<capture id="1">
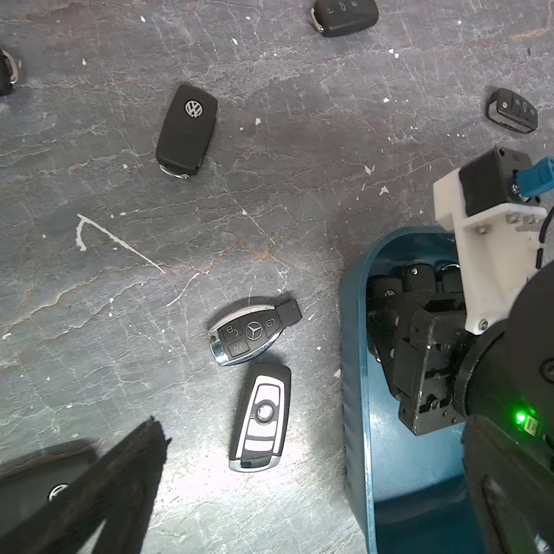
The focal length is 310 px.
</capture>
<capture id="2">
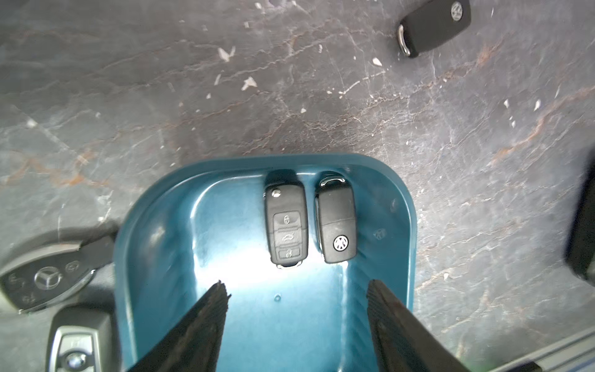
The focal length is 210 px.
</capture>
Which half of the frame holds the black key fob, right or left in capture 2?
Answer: right
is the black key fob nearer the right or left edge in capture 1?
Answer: left
